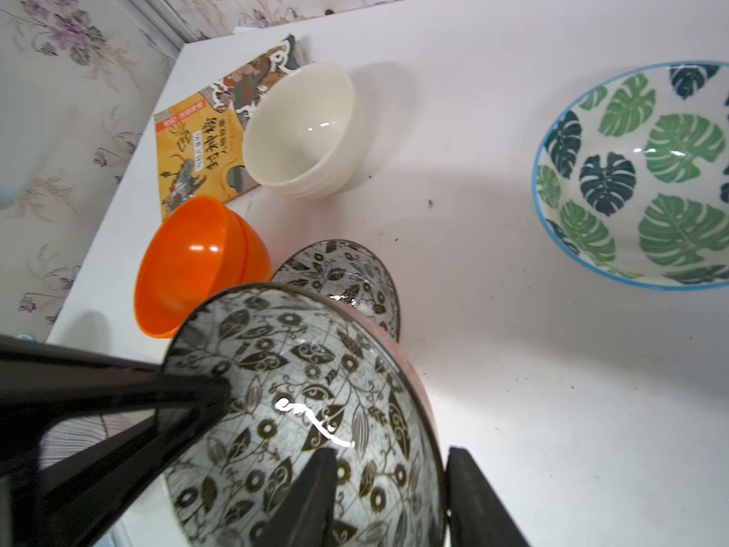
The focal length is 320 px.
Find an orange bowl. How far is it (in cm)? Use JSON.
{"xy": [205, 254], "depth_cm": 30.4}
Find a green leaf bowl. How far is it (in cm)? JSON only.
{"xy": [686, 163], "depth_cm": 19.6}
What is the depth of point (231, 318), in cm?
13.1
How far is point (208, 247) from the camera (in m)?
0.30
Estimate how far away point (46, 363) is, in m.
0.10
